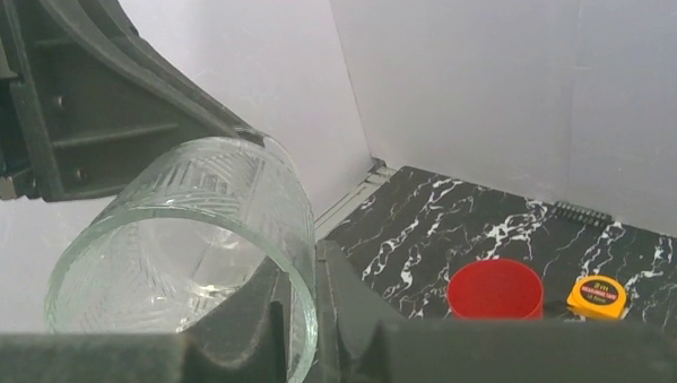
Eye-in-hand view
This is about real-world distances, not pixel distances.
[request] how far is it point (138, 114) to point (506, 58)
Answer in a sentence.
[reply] From point (138, 114) to point (506, 58) it is 60.1 cm.
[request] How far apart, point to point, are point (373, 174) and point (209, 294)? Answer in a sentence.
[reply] The estimated distance from point (209, 294) to point (373, 174) is 85.0 cm.
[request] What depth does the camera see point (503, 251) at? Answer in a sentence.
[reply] Point (503, 251) sits 71.5 cm from the camera.
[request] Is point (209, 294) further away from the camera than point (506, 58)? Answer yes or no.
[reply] No.
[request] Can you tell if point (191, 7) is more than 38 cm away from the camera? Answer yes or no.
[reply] Yes.
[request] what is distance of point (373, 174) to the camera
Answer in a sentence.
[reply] Measured from the camera, point (373, 174) is 100.7 cm away.
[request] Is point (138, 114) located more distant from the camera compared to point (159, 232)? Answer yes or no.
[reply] Yes.
